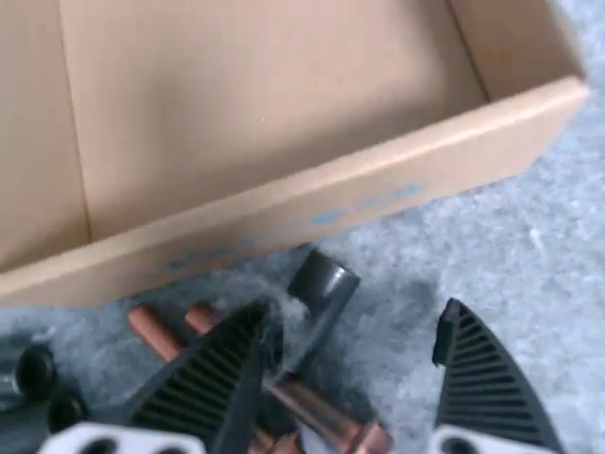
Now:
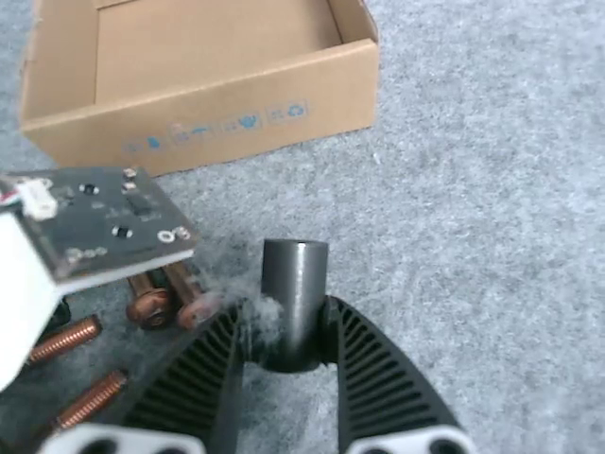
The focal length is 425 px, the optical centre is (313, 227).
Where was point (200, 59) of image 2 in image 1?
[219, 60]
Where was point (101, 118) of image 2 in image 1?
[87, 271]
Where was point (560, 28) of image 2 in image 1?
out of view
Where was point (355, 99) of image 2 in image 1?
[510, 158]
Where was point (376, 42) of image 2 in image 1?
[586, 82]
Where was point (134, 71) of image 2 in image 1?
[124, 91]
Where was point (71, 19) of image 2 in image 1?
[11, 26]
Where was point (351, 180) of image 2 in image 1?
[494, 277]
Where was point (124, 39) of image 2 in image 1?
[99, 32]
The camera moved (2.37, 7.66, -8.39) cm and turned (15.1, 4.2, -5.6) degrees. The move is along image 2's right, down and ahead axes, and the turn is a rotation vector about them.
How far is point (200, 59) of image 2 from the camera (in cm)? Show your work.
In image 1: (219, 60)
Lens distortion: small
Corrected for the turn = (219, 60) rotated by (-15.1, -4.2, 5.6) degrees = (204, 169)
Shift in y = 169 - 59 = 110 px
Pixels from centre = 169 - 227 = -58 px
Depth = (focal length * move down - pixels from centre * move ahead) / shift = (425 * 7.66 - (-58) * (-8.39)) / 110 = (3255.5 - 486.62) / 110 = 2768.88 / 110 = 25.2 cm
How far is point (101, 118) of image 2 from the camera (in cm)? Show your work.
In image 1: (87, 271)
Lens distortion: small
Corrected for the turn = (87, 271) rotated by (-15.1, -4.2, 5.6) degrees = (21, 368)
Shift in y = 368 - 118 = 250 px
Pixels from centre = 368 - 227 = 141 px
Depth = (focal length * move down - pixels from centre * move ahead) / shift = (425 * 7.66 - 141 * (-8.39)) / 250 = (3255.5 - (-1182.99)) / 250 = 4438.49 / 250 = 17.8 cm
